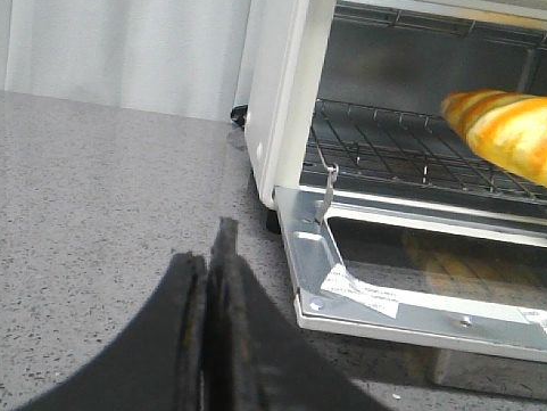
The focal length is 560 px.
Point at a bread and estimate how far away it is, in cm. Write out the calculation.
Position in the image: (525, 133)
Endpoints: (502, 167), (532, 96)
Size in the image = √((532 - 502)² + (167 - 96)²) = 77 px
Physical size ≈ 5.5 cm
Distance = focal length · physical size / size in the image = 560 · 5.5 / 77 = 40.0 cm
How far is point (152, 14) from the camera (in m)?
0.742
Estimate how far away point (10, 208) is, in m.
0.410
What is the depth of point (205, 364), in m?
0.103
